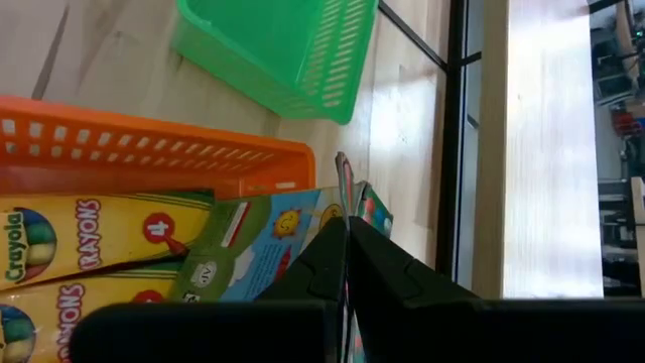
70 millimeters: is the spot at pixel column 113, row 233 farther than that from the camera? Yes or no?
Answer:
Yes.
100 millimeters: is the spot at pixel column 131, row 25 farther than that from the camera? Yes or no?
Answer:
Yes.
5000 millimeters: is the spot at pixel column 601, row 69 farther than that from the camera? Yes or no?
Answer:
No.
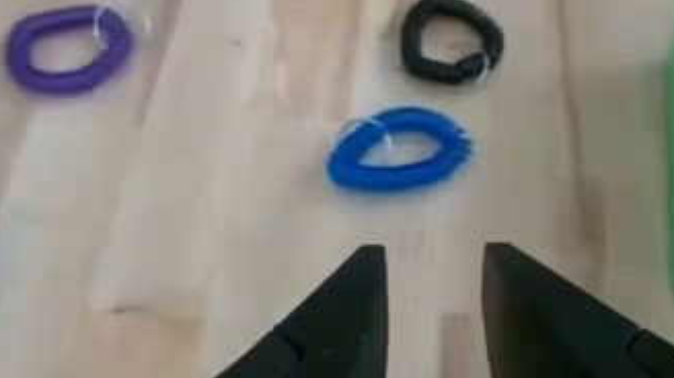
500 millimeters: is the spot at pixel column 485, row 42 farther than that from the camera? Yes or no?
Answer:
No.
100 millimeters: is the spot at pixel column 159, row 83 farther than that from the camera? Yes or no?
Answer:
Yes.
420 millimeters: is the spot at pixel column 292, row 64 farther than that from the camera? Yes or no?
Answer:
No.
